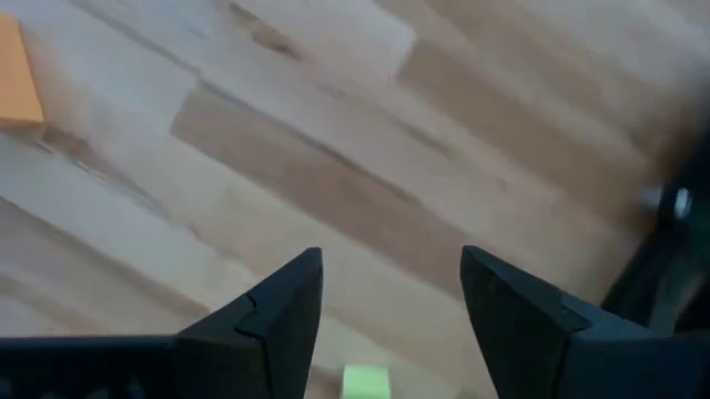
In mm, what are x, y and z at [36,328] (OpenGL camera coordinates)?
(-213, -83, -233)

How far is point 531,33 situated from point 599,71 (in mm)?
49

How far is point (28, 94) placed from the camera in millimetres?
206

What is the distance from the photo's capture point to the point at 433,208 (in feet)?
0.757

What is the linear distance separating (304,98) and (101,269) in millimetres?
171

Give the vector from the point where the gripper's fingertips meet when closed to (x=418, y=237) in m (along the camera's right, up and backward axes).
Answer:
(0.026, -0.005, -0.123)

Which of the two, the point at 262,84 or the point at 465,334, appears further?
the point at 465,334

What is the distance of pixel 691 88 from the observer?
0.225m

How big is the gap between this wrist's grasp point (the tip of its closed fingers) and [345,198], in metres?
0.123

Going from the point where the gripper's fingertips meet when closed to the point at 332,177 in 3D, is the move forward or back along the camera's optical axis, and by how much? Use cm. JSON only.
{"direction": "forward", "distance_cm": 11.8}

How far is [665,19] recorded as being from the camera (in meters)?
0.220

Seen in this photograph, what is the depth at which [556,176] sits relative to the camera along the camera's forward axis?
23.0cm

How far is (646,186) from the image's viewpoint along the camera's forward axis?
0.759ft

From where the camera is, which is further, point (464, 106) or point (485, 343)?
point (464, 106)

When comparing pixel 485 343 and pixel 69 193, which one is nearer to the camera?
pixel 485 343

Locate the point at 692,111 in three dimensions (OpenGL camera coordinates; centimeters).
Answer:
(21.0, 5.7, -22.6)

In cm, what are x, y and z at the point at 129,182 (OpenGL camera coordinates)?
(-14.5, 1.2, -22.4)

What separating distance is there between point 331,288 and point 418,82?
0.465 feet

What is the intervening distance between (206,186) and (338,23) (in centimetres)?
12.9

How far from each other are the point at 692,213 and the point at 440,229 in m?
0.150

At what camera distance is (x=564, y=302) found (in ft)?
0.228

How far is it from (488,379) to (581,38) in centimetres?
23.0

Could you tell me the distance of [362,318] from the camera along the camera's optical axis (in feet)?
0.781

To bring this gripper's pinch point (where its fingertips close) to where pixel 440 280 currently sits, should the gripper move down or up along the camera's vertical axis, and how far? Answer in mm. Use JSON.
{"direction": "down", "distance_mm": 34}

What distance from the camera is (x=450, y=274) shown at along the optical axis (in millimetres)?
236
